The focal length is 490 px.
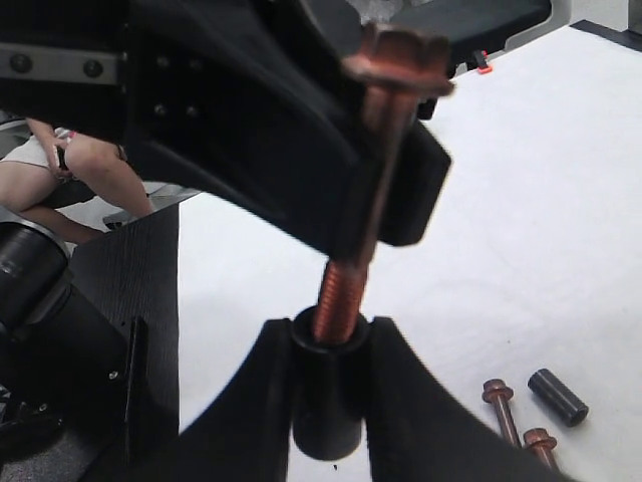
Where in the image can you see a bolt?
(379, 201)

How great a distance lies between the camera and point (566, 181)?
467 millimetres

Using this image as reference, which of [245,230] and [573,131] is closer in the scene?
[573,131]

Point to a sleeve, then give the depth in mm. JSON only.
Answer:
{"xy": [327, 388], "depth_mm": 105}

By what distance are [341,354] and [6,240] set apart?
416mm

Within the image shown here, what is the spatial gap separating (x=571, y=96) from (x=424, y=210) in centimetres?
55.3

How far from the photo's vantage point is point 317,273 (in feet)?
1.601

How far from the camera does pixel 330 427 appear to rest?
11.1cm

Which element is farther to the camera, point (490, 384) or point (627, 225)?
point (627, 225)

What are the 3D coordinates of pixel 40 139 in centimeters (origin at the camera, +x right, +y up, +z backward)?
(-97.5, 27.7, -169.3)

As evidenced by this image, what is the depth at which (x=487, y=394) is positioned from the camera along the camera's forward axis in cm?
32.9

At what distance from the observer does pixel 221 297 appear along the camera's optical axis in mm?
511

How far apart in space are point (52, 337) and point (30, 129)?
176.0cm

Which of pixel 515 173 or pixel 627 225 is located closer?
pixel 627 225

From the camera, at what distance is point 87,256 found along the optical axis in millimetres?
672

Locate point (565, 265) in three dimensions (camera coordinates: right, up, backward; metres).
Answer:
(0.194, -0.037, -0.399)

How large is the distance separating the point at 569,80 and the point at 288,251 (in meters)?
0.389

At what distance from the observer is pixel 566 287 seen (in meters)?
0.383

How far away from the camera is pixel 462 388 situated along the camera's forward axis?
35.1 cm
